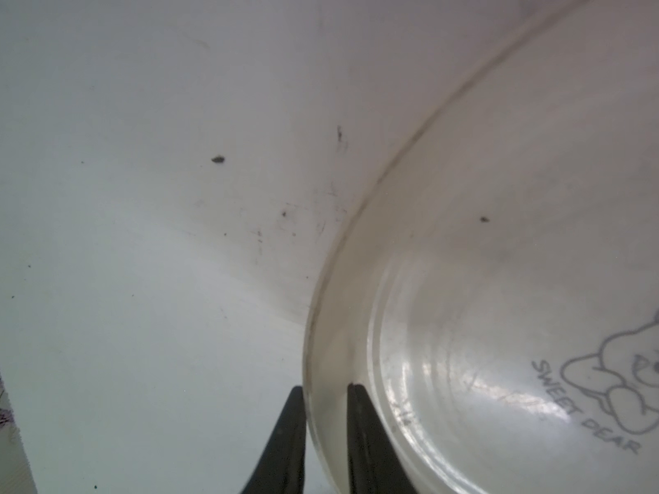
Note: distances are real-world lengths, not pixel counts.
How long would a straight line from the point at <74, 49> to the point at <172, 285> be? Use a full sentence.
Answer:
The point at <172, 285> lies at a distance from the point at <74, 49> of about 8.8 centimetres.
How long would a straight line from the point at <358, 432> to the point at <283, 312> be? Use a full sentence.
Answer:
The point at <283, 312> lies at a distance from the point at <358, 432> of about 5.2 centimetres.
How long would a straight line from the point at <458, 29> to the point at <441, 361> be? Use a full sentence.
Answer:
The point at <441, 361> lies at a distance from the point at <458, 29> of about 9.6 centimetres.
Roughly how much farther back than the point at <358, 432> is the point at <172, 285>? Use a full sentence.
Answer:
The additional distance from the camera to the point at <172, 285>, beyond the point at <358, 432>, is 4.9 centimetres.
